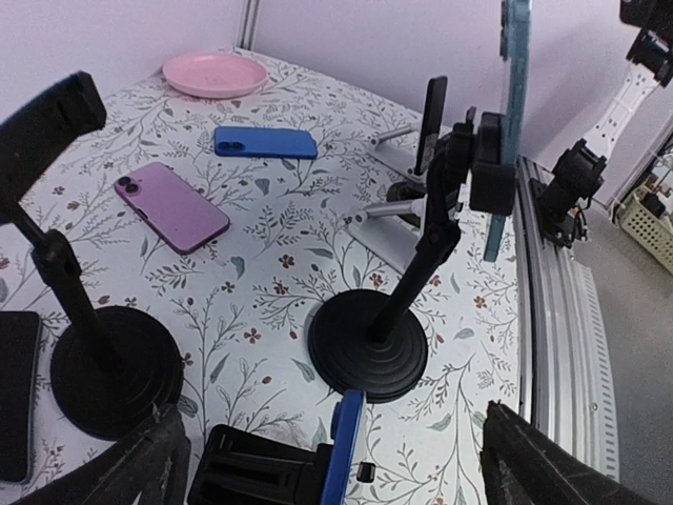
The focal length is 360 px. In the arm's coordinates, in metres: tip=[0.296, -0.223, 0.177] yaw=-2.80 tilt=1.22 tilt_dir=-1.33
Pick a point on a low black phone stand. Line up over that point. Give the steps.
Low black phone stand: pixel (258, 477)
Where the gripper would land: (283, 473)
Offset right in the image: about -0.012 m
Offset up in the image: about -0.002 m
Image right, in the arm's axes = (cos(yaw), sin(yaw)) = (cos(-2.80), sin(-2.80)) = (-0.942, -0.335)
Image up, in the arm's axes = (-sin(yaw), cos(yaw)) = (0.335, -0.942)
Move = offset right * image right + offset up * image up = -0.012 * (-0.942, -0.335) + (-0.002) * (0.335, -0.942) = (0.011, 0.006) m
Goal = tip + move = (0.296, -0.223) + (0.011, 0.006) = (0.307, -0.217) m
Distance to move = sqrt(0.011^2 + 0.006^2) = 0.013 m
Lined up to begin with (within 0.02 m)? 0.013 < 0.02, so yes
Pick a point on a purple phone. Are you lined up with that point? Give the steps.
Purple phone: pixel (170, 205)
Where the gripper would land: (283, 473)
Offset right in the image: about -0.139 m
Offset up in the image: about 0.255 m
Image right, in the arm's axes = (cos(yaw), sin(yaw)) = (cos(-2.80), sin(-2.80)) = (-0.942, -0.335)
Image up, in the arm's axes = (-sin(yaw), cos(yaw)) = (0.335, -0.942)
Move = offset right * image right + offset up * image up = -0.139 * (-0.942, -0.335) + 0.255 * (0.335, -0.942) = (0.216, -0.194) m
Goal = tip + move = (0.296, -0.223) + (0.216, -0.194) = (0.512, -0.417) m
Distance to move = sqrt(0.216^2 + (-0.194)^2) = 0.290 m
Lined up (within 0.02 m)? 0.290 >= 0.02, so no
